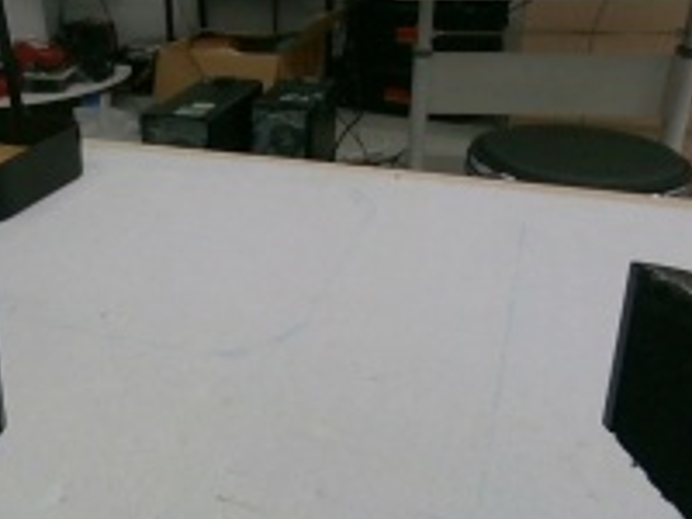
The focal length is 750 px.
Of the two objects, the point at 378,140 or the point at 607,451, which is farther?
the point at 378,140

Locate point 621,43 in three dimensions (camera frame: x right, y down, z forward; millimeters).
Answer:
(796, -638, 2388)

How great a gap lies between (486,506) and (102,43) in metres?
3.220

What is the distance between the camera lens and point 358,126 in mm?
2823

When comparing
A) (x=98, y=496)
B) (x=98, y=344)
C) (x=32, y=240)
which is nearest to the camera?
(x=98, y=496)

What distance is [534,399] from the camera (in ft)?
0.812

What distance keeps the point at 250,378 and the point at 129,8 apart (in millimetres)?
3335

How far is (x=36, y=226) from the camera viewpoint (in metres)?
0.357

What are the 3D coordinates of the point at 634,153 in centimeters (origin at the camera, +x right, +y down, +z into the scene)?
(42.0, -15.6, 119.9)

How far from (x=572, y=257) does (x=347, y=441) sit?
16.1cm

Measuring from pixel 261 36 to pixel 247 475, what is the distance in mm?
3148

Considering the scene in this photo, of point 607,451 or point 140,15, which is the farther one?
point 140,15

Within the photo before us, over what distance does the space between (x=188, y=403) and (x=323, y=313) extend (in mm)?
73

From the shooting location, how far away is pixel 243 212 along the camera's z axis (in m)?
0.379

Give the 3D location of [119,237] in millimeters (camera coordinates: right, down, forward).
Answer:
(-108, -11, 348)

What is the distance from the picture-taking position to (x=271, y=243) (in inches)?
13.71

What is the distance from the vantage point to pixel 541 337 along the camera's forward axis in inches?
11.12

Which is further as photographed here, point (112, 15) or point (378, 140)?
point (112, 15)

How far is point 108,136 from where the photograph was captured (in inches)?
104.93

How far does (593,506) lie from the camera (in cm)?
20.6

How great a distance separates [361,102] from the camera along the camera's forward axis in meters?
2.956

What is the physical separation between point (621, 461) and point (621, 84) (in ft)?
5.989

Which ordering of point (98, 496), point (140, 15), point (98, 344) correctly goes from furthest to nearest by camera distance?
point (140, 15)
point (98, 344)
point (98, 496)
